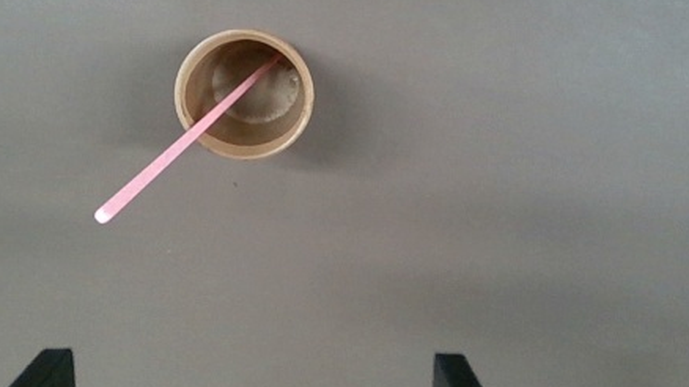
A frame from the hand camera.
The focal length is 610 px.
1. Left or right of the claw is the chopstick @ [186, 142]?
left
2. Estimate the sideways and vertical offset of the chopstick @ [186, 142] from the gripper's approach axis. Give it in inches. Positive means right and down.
-1.9, -1.6
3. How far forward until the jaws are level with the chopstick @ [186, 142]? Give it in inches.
6.9
